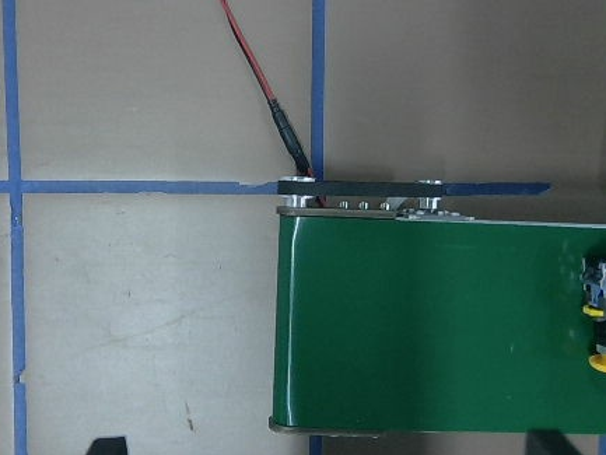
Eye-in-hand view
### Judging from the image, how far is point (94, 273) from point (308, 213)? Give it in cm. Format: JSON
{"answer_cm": 19.2}

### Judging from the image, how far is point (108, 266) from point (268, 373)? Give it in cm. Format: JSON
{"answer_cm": 15.7}

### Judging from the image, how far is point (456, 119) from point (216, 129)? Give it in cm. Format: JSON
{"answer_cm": 19.3}

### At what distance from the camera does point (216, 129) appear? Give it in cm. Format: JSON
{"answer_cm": 51.3}

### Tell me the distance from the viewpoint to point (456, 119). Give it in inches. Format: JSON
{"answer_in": 20.6}

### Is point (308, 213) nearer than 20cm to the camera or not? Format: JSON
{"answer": false}

